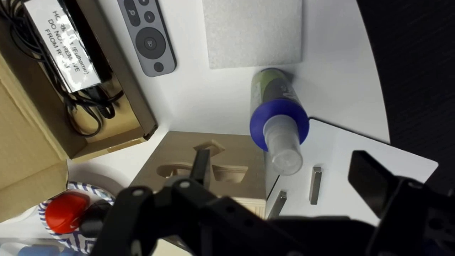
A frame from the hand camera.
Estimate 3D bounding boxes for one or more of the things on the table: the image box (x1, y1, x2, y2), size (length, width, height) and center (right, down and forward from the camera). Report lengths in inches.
blue spray bottle: [250, 68, 309, 175]; [1.8, 1.5, 7.5]; [1.8, -1.0, 10.1] in

